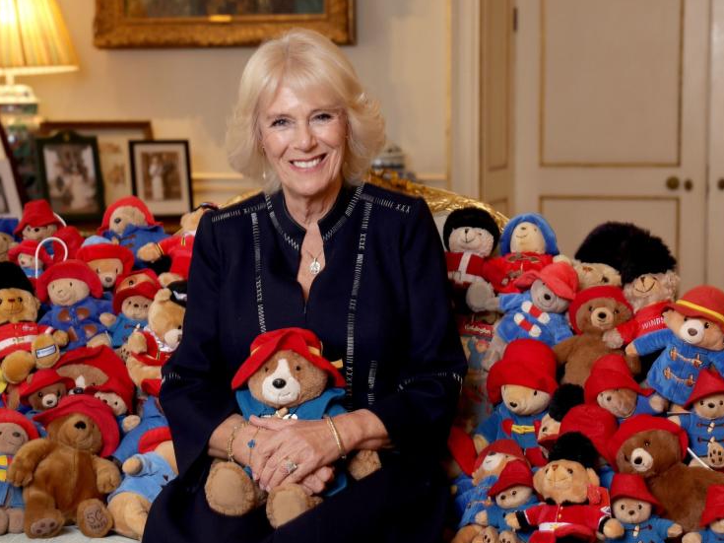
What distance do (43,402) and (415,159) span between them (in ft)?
8.52

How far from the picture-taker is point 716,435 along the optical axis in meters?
2.01

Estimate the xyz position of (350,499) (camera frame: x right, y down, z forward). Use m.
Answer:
(-0.02, 0.42, 1.91)

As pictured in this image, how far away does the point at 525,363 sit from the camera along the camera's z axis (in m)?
2.20

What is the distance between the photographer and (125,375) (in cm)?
245

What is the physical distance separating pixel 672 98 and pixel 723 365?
342cm

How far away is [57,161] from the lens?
444 centimetres

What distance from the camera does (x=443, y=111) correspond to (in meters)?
4.62

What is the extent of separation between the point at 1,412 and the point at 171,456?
0.41m

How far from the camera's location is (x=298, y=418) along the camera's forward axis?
6.57 ft

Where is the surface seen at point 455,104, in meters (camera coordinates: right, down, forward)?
(0.41, -0.74, 4.63)

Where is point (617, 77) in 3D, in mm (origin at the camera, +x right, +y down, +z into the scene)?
(1278, -972, 5252)

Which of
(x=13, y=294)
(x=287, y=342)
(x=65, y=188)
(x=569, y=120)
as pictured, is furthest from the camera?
(x=569, y=120)

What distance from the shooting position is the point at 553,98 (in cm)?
533

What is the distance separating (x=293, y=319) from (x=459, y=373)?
35 cm

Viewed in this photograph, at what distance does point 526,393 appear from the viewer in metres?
2.18

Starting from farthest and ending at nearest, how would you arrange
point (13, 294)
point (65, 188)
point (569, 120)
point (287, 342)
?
point (569, 120)
point (65, 188)
point (13, 294)
point (287, 342)

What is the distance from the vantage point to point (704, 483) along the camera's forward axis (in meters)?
1.92

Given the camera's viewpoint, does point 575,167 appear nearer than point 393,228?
No

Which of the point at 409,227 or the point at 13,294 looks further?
the point at 13,294

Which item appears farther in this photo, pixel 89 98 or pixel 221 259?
pixel 89 98

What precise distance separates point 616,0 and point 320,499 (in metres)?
3.93

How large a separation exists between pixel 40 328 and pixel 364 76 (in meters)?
2.44
